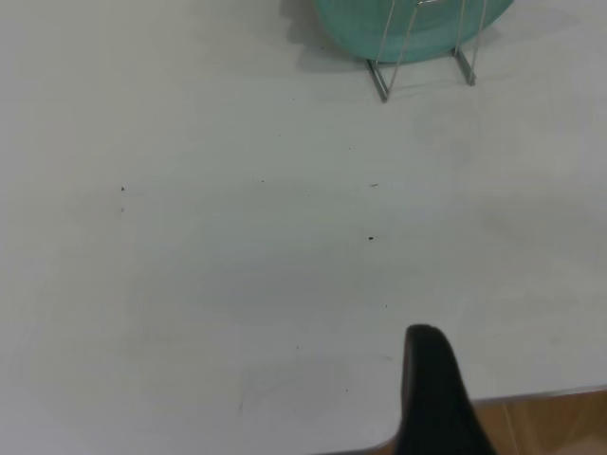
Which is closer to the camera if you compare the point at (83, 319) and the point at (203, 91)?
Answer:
The point at (83, 319) is nearer the lens.
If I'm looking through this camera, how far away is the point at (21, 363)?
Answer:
It's about 42.9 cm away.
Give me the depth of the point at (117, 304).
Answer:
I'd estimate 44.9 cm.
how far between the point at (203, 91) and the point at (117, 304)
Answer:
21.8 cm
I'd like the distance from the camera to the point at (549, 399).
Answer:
41.9 cm, roughly.
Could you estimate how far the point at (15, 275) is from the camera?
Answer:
I'd say 46.1 cm.
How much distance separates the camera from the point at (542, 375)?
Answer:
42.3 cm.
